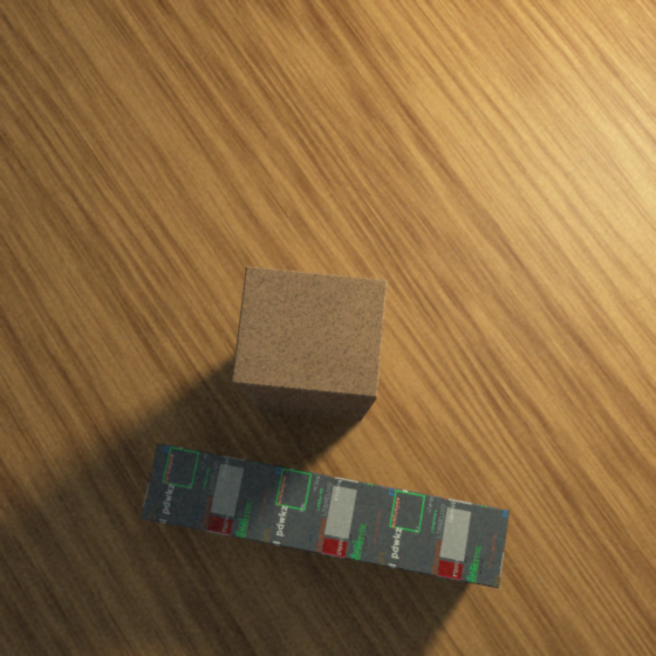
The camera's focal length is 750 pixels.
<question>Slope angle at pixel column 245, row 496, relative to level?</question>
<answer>0°</answer>
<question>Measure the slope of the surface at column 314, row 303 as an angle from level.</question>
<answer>0°</answer>
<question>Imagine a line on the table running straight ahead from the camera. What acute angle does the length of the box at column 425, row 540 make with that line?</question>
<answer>80°</answer>
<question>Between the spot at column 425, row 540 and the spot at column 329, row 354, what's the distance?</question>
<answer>6 in</answer>
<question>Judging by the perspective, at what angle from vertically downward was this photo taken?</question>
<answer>11°</answer>
